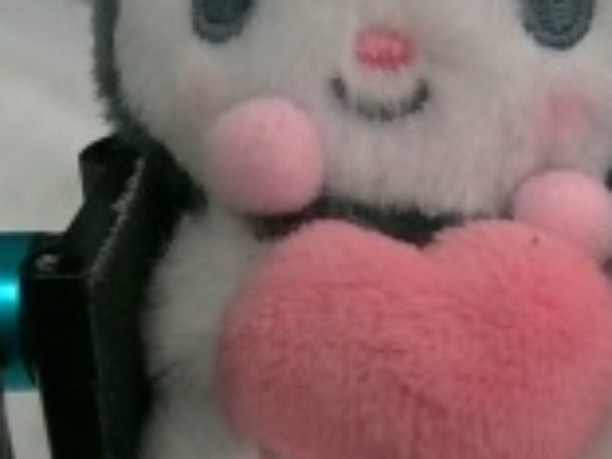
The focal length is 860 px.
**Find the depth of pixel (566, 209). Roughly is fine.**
83 mm

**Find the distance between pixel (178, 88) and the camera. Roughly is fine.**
87 mm

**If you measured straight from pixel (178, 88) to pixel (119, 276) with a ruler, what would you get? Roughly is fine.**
20 mm

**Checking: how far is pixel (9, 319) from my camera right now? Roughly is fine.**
82 mm

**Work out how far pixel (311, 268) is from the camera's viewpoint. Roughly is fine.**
74 mm

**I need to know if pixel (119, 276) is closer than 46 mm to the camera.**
no

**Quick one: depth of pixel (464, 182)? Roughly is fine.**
83 mm

